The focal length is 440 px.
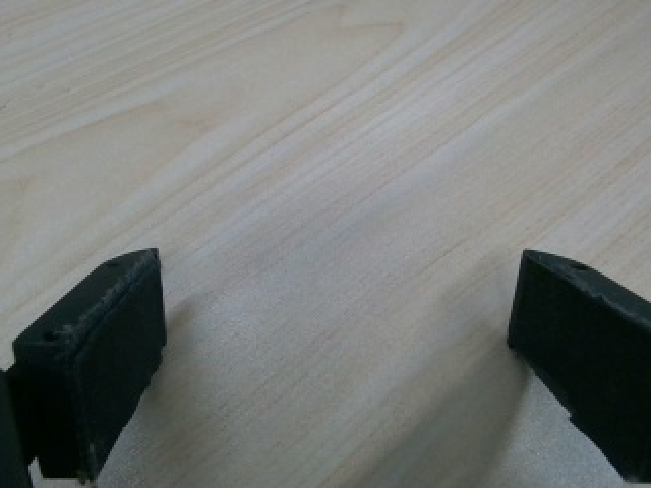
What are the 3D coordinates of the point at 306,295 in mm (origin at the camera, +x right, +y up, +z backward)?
(-5, -13, -111)

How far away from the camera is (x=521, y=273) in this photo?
0.088m

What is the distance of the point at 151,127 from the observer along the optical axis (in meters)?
0.133

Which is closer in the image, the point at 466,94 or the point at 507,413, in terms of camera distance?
the point at 507,413

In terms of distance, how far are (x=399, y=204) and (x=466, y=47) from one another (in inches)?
2.79

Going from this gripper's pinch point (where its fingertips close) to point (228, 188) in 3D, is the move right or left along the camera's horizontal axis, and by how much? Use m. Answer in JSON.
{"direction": "left", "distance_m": 0.030}

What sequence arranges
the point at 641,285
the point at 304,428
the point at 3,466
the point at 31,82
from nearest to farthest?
the point at 3,466 < the point at 304,428 < the point at 641,285 < the point at 31,82

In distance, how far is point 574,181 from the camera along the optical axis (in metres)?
0.132

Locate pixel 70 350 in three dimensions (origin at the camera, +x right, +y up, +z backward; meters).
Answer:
(-0.033, -0.014, -0.056)

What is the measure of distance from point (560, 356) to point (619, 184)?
77 millimetres

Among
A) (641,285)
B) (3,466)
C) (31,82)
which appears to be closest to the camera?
(3,466)

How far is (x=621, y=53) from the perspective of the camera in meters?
0.158

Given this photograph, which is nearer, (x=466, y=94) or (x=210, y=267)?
(x=210, y=267)

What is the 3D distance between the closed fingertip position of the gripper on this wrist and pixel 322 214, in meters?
0.018

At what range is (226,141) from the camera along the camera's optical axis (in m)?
0.132

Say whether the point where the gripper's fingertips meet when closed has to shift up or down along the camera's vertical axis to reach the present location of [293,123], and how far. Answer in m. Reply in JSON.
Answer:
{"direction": "up", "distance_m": 0.045}

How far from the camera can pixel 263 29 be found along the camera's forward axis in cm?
15.6

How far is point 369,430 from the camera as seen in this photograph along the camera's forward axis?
98mm

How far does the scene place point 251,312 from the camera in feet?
0.357

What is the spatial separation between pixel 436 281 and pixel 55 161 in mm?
114

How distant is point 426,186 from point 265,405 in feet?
0.243

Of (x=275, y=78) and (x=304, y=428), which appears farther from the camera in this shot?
(x=275, y=78)

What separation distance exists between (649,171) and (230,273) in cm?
12.5

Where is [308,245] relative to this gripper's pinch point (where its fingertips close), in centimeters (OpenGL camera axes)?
(-0.7, 0.7, -0.4)

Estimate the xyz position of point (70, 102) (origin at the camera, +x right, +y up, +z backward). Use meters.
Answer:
(-0.082, 0.045, -0.136)

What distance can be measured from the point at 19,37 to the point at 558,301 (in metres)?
0.184

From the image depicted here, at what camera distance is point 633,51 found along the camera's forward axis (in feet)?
0.521
